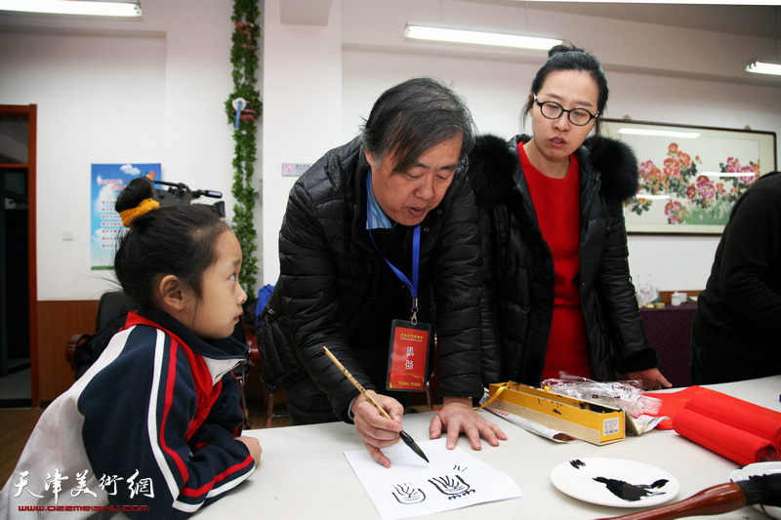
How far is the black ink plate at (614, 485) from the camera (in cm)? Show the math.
Opposite edges: (550, 475), (679, 490)
Actual size ≈ 21.8 cm
Size in the image = √((679 - 550)² + (490 - 475)²) = 130 px
Focal length ≈ 450 px
Depth = focal length × actual size / size in the image = 450 × 21.8 / 130 = 75.5 cm
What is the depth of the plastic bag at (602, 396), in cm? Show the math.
Opposite edges: (546, 380), (657, 414)
Actual size ≈ 30.0 cm
Size in the image = √((657 - 546)² + (414 - 380)²) = 116 px
Depth = focal length × actual size / size in the image = 450 × 30.0 / 116 = 116.4 cm
